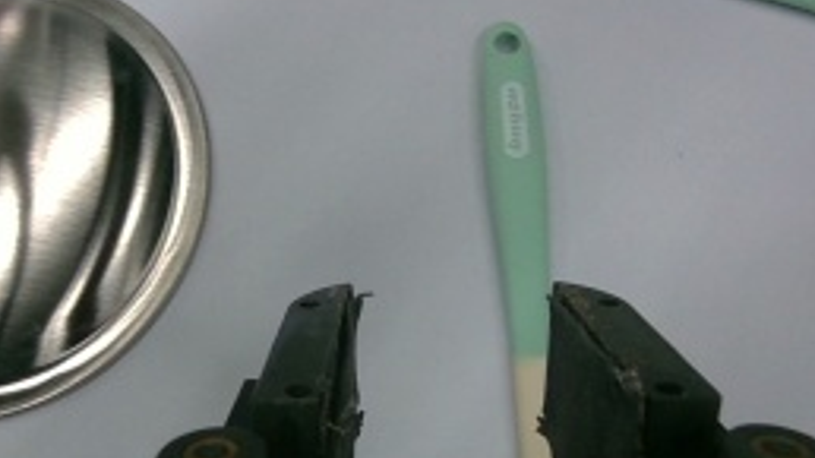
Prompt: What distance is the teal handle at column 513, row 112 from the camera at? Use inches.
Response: Approximately 8.1 inches.

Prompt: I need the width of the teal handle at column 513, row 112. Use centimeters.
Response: 1.6 centimeters

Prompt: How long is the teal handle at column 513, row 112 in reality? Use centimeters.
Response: I'd guess 10.3 centimeters.

